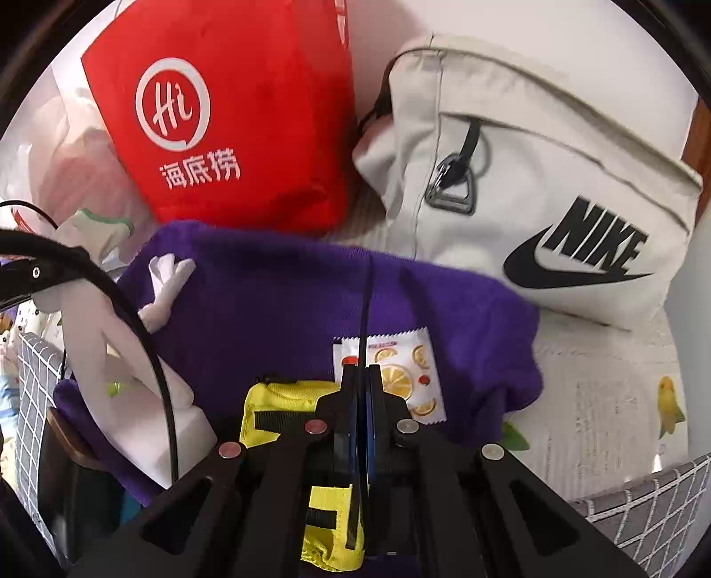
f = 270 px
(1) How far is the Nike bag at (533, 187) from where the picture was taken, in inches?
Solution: 5.1 in.
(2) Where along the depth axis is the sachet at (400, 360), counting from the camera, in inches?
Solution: 6.6 in.
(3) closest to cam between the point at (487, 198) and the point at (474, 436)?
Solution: The point at (474, 436).
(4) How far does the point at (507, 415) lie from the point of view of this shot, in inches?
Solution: 5.9 in.
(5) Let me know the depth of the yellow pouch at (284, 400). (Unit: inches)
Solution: 5.2 in.
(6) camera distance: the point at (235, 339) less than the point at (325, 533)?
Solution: No.
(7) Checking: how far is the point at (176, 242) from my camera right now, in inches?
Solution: 8.8 in.
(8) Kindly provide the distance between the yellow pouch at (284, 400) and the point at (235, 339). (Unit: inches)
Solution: 3.2 in.
